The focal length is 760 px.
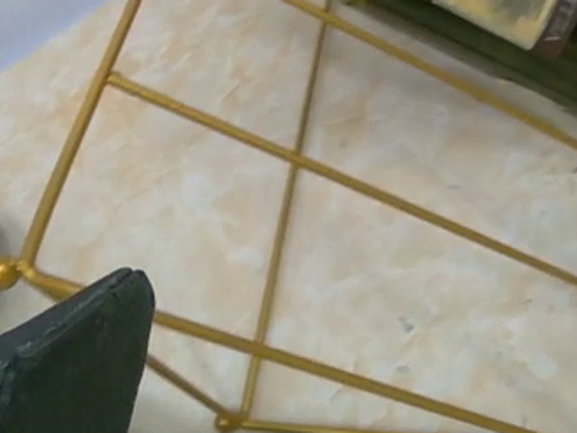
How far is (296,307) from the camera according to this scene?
1.471ft

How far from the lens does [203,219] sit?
50.0cm

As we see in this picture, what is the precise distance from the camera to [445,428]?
1.272ft

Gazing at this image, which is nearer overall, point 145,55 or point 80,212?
point 80,212

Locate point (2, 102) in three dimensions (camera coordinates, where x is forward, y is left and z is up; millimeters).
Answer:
(616, 222, 89)

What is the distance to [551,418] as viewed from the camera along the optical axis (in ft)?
1.227

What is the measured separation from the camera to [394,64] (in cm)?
51.6

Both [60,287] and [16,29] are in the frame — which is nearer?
[60,287]

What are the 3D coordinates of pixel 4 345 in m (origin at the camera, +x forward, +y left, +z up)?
(0.109, 0.038, -0.018)

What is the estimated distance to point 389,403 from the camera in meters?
0.403

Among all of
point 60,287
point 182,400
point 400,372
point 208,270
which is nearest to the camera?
point 60,287

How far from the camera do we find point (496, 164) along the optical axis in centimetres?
45.3

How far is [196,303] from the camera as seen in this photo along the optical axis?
1.547ft

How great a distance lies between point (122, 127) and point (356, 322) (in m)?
0.241

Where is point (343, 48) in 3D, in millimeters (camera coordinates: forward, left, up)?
(537, -40, 120)

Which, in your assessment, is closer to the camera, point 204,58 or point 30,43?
point 204,58

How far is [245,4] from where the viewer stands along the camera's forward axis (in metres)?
0.590

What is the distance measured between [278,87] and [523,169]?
0.604 ft

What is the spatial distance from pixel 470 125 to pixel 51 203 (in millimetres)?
284

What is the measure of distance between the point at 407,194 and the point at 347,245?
48mm

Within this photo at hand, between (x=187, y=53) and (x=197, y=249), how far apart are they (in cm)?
17.2

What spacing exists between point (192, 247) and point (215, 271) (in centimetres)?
2.6

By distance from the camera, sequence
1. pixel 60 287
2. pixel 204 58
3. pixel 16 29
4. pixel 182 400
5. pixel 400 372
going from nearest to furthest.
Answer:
pixel 60 287, pixel 400 372, pixel 182 400, pixel 204 58, pixel 16 29
